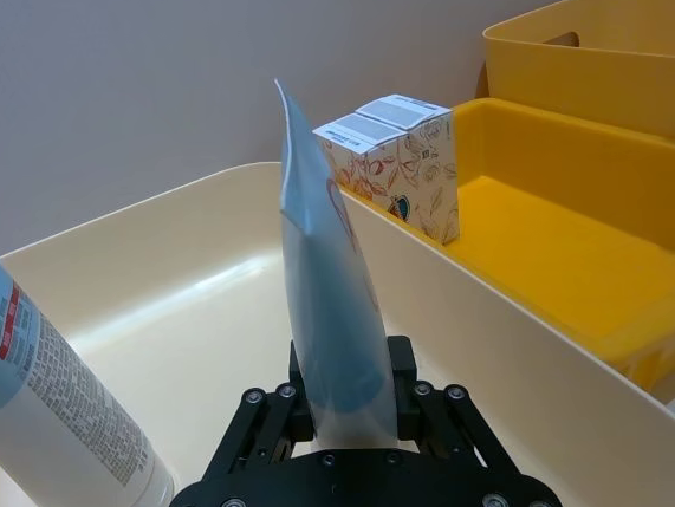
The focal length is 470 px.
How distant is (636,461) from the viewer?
14.8 centimetres

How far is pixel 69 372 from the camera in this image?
0.17m

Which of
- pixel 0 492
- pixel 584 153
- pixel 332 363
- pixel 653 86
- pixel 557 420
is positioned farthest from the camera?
pixel 584 153

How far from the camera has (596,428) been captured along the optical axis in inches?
6.31

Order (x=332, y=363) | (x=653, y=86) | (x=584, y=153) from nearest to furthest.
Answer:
(x=332, y=363) → (x=653, y=86) → (x=584, y=153)

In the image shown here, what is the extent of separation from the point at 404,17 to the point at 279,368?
0.28 metres

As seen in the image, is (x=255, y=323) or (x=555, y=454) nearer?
(x=555, y=454)

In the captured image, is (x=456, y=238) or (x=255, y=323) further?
(x=456, y=238)

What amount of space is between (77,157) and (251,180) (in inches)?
4.54

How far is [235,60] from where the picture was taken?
1.039 ft

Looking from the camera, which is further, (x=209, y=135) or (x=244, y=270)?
(x=244, y=270)

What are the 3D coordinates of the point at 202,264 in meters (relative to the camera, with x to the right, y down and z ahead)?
(-0.103, 0.008, 0.355)

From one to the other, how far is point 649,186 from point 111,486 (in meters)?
0.34

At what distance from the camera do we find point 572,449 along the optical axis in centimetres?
17.7

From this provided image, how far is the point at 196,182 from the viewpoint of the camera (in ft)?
1.09

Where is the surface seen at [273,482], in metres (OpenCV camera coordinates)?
(-0.016, 0.058, 0.115)

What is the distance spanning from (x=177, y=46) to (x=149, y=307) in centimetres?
18.1

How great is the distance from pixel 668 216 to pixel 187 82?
32.1 centimetres

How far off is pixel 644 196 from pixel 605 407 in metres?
0.20

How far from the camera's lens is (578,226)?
34.0cm

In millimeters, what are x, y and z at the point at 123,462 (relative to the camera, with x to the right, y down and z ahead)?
(-88, 86, 185)

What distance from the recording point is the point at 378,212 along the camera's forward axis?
0.918 feet

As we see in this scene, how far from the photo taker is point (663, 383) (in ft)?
0.74
